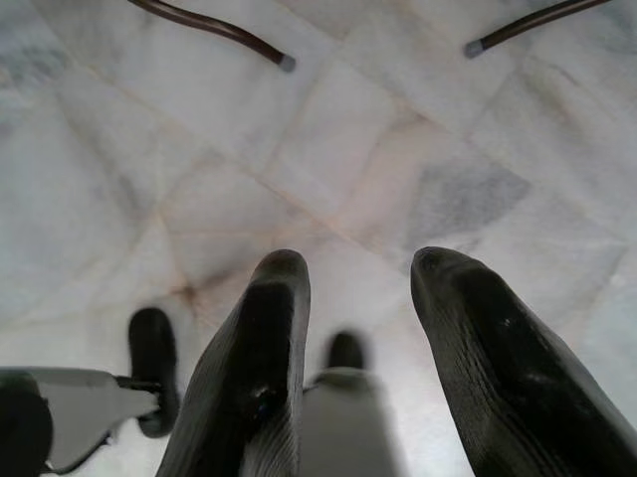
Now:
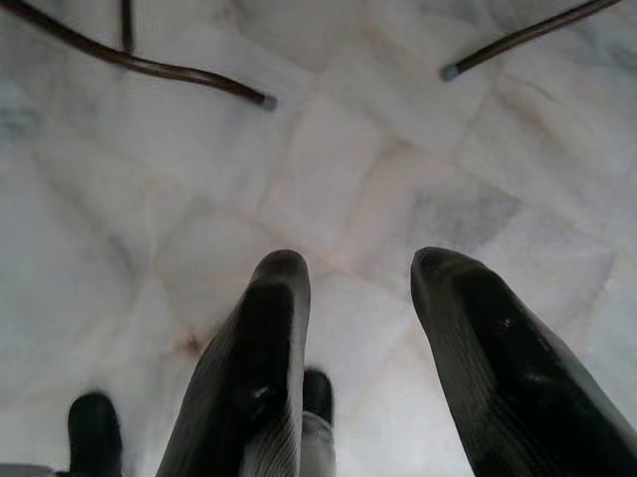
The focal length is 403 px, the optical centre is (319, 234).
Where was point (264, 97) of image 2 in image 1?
[283, 57]
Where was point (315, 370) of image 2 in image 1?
hidden
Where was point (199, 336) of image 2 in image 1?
[196, 284]
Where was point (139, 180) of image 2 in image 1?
[154, 127]
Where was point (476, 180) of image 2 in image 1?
[488, 159]
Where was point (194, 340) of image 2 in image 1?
[190, 287]
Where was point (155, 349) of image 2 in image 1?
[151, 290]
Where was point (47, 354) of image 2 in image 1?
[49, 283]
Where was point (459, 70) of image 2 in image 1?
[483, 46]
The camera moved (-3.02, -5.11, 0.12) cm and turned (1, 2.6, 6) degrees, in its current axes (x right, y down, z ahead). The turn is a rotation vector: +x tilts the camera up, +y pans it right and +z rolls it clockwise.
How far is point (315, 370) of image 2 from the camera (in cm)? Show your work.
Match in image 1: hidden, so can't triangulate
Estimated depth ≈ 64.9 cm
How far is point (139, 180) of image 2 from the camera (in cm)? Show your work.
Match in image 1: (154, 127)
Lens distortion: small
With the camera's turn undone = (154, 127) rotated by (-1, -2.6, -6) degrees = (123, 151)
Parallax in y = 151 − 180 = -29 px
Pixels from centre = 151 − 234 = -83 px
Depth = (focal length × move down − pixels from centre × move ahead) / parallax = (403 × (-5.11) − (-83) × 0.12) / (-29) = (-2059.33 − (-9.96)) / (-29) = -2049.37 / (-29) = 70.7 cm
